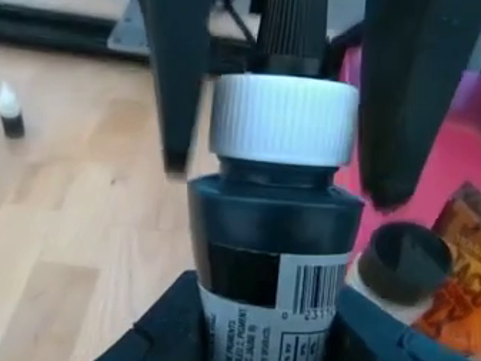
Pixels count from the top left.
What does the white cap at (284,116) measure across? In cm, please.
1.4 cm
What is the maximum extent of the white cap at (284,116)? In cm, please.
2.5 cm
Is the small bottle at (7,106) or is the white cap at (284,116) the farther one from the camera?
the small bottle
